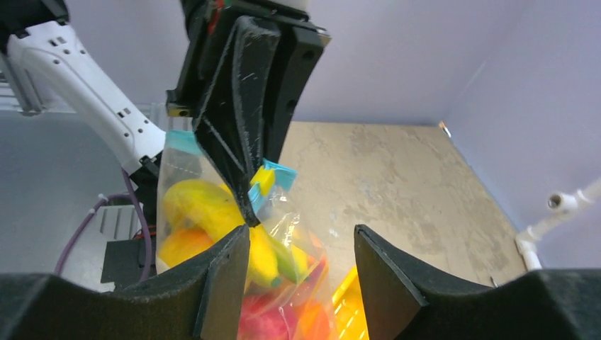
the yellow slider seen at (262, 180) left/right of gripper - left
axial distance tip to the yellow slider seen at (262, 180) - 4 centimetres
